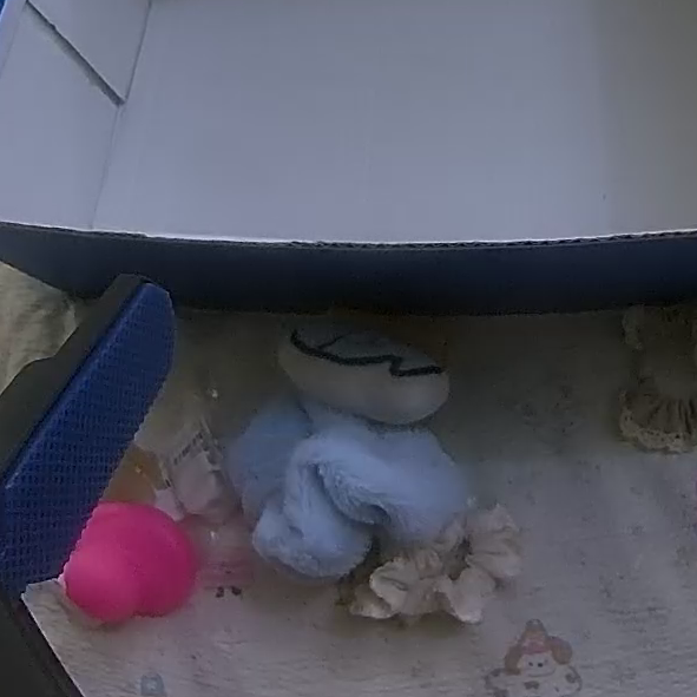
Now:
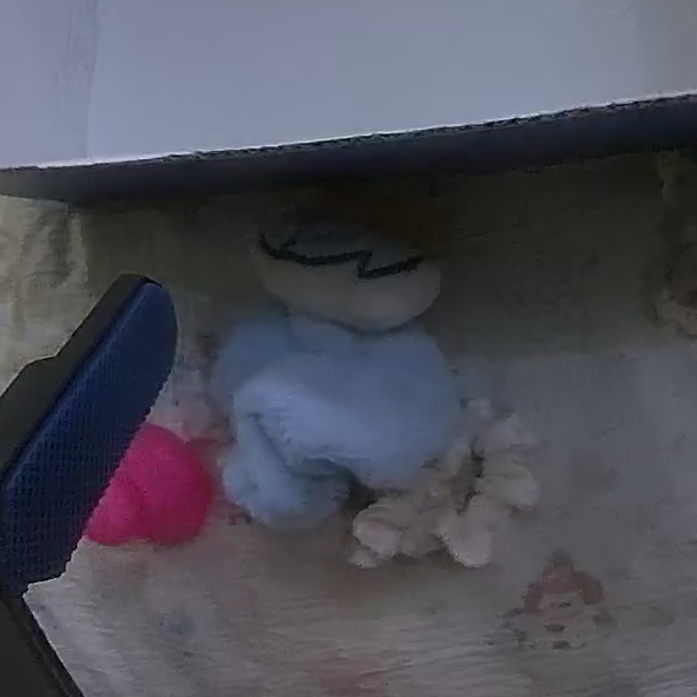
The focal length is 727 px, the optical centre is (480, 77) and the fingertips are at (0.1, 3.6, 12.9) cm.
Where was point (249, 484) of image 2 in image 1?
[290, 530]
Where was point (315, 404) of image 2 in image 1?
[370, 460]
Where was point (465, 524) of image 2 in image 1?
[459, 589]
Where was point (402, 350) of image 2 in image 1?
[418, 441]
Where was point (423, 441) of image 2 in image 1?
[450, 501]
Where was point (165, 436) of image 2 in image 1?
[156, 513]
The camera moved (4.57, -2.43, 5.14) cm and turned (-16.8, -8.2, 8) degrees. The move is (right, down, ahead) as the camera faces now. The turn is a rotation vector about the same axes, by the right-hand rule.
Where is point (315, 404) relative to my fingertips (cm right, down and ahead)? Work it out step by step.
In image 1: (370, 460)
Lens distortion: large, but it has little effect on this depth
Without the rotation = (370, 460) rotated by (16.8, 8.2, -8) degrees = (515, 220)
Disparity in x = 515 - 315 = 200 px
Pixels from centre = 515 - 480 = 35 px
Depth = (focal length × move right - pixels from centre × move ahead) / disparity = (727 × 4.57 - 35 × 5.14) / 200 = (3322.39 - 179.9) / 200 = 3142.49 / 200 = 15.7 cm
Right of the camera ≈ -3.9 cm
Down from the camera ≈ 7.7 cm
Offset = (right, down, depth) - fingertips = (-3.9, 7.7, 15.7) - (0.1, 3.6, 12.9) = (-4.0, 4.1, 2.8) cm
Would the fingertips close on that exact spot? no
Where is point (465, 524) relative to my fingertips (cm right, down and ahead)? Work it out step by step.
In image 1: (459, 589)
Lens distortion: too large to triangulate
Estimated depth ≈ 17.2 cm
Right of the camera ≈ -0.4 cm
Down from the camera ≈ 12.2 cm
Offset = (right, down, depth) - fingertips = (-0.4, 12.2, 17.2) - (0.1, 3.6, 12.9) = (-0.5, 8.6, 4.3) cm
Would the fingertips close on that exact spot? no
